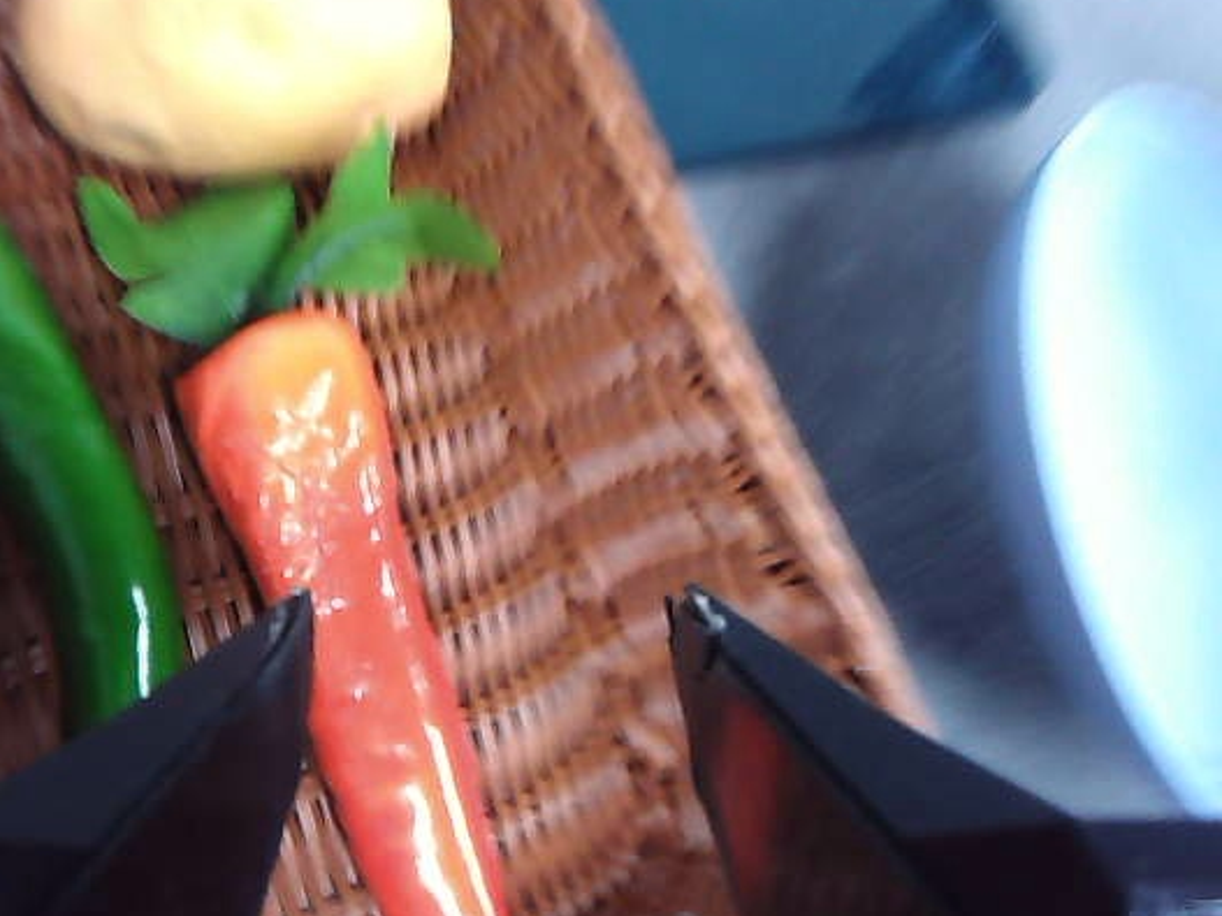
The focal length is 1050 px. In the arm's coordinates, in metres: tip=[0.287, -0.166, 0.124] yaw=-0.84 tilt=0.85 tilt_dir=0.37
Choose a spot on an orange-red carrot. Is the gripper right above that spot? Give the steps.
Orange-red carrot: pixel (346, 599)
Spot straight below the gripper: (306, 736)
Error right in the picture ≈ -0.002 m
Error up in the picture ≈ 0.020 m
Picture right, in the arm's axes = (cos(yaw), sin(yaw)) = (cos(-0.84), sin(-0.84)) = (0.667, -0.745)
Picture up, in the arm's axes = (-sin(yaw), cos(yaw)) = (0.745, 0.667)
Move = error right · picture right + error up · picture up = -0.002 · (0.667, -0.745) + 0.020 · (0.745, 0.667) = (0.014, 0.015) m
Goal = tip + move = (0.287, -0.166) + (0.014, 0.015) = (0.301, -0.151) m
Length of the move = √(0.014² + 0.015²) = 0.021 m
Lined up (within 0.02 m)? 0.021 ≥ 0.02, so no
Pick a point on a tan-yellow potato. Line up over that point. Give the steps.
Tan-yellow potato: pixel (235, 12)
Spot straight below the gripper: (306, 736)
Error right in the picture ≈ -0.037 m
Error up in the picture ≈ 0.129 m
Picture right, in the arm's axes = (cos(yaw), sin(yaw)) = (cos(-0.84), sin(-0.84)) = (0.667, -0.745)
Picture up, in the arm's axes = (-sin(yaw), cos(yaw)) = (0.745, 0.667)
Move = error right · picture right + error up · picture up = -0.037 · (0.667, -0.745) + 0.129 · (0.745, 0.667) = (0.071, 0.114) m
Goal = tip + move = (0.287, -0.166) + (0.071, 0.114) = (0.358, -0.052) m
Length of the move = √(0.071² + 0.114²) = 0.134 m
Lined up to begin with (within 0.02 m)? 0.134 ≥ 0.02, so no
